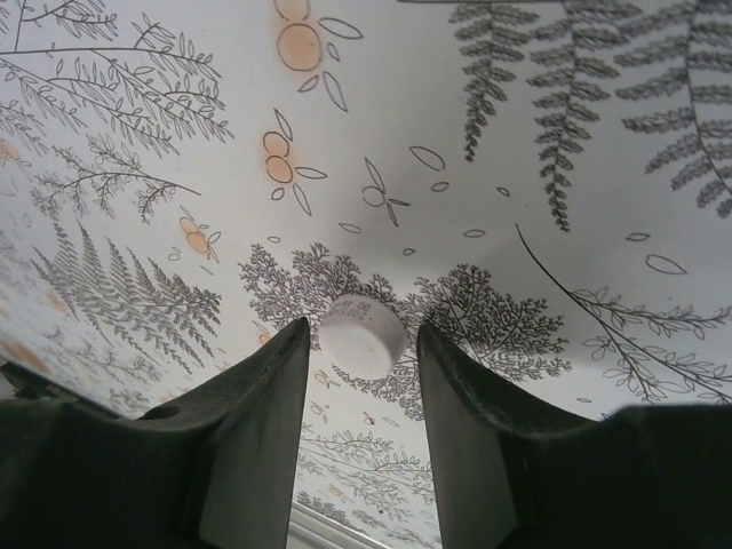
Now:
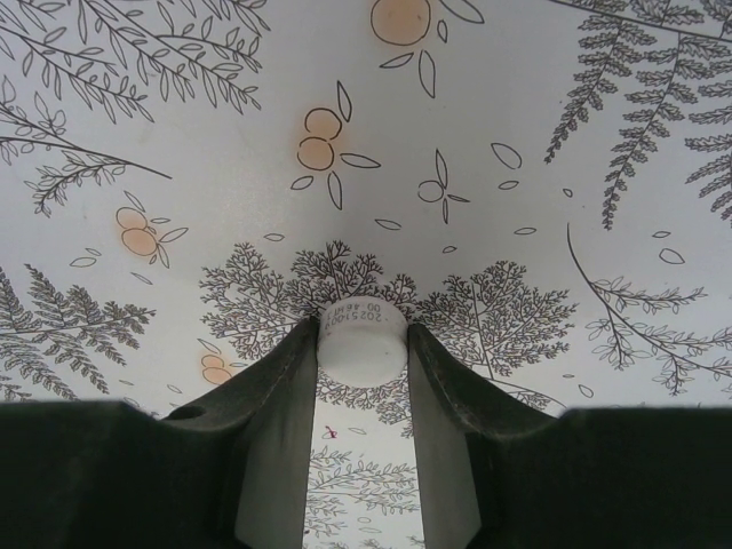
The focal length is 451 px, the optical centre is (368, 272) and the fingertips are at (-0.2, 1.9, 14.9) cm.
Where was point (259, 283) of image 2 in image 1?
[275, 277]
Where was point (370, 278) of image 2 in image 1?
[352, 277]
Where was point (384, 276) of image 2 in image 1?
[363, 275]
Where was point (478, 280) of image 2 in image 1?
[446, 284]
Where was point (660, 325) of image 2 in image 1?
[685, 352]
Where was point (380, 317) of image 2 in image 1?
[365, 315]
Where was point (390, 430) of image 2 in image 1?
[417, 427]
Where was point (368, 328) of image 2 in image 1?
[358, 326]
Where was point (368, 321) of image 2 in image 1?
[355, 319]
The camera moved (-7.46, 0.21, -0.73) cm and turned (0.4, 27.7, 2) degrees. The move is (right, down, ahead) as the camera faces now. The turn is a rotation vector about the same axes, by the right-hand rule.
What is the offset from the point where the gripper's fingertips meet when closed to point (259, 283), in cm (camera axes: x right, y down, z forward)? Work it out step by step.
In image 1: (275, 277)
Lens distortion: small
Corrected for the turn = (275, 277) rotated by (-0.4, -27.7, -2) degrees = (-1, 291)
Parallax in x = -1 − 259 = -260 px
Pixels from centre = -1 − 368 = -369 px
Depth = (focal length × move right − pixels from centre × move ahead) / parallax = (451 × (-7.46) − (-369) × (-0.73)) / (-260) = (-3364.46 − 269.37) / (-260) = -3633.83 / (-260) = 14.0 cm
Right of the camera = (x − centre x) × depth / focal length = (259 − 368) × 14.0 / 451 = -3.4 cm
Down from the camera = (y − centre y) × depth / focal length = (283 − 272) × 14.0 / 451 = 0.3 cm
Offset = (right, down, depth) − fingertips = (-3.4, 0.3, 14.0) − (-0.2, 1.9, 14.9) = (-3.2, -1.6, -0.9) cm
Between the fingers? maybe
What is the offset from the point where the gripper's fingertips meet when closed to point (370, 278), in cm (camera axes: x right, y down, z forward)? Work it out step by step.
In image 1: (352, 277)
Lens distortion: small
Corrected for the turn = (352, 277) rotated by (-0.4, -27.7, -2) degrees = (111, 286)
Parallax in x = 111 − 370 = -259 px
Pixels from centre = 111 − 368 = -257 px
Depth = (focal length × move right − pixels from centre × move ahead) / parallax = (451 × (-7.46) − (-257) × (-0.73)) / (-259) = (-3364.46 − 187.61) / (-259) = -3552.07 / (-259) = 13.7 cm
Right of the camera = (x − centre x) × depth / focal length = (370 − 368) × 13.7 / 451 = 0.1 cm
Down from the camera = (y − centre y) × depth / focal length = (278 − 272) × 13.7 / 451 = 0.2 cm
Offset = (right, down, depth) − fingertips = (0.1, 0.2, 13.7) − (-0.2, 1.9, 14.9) = (0.3, -1.7, -1.2) cm
Between the fingers? no
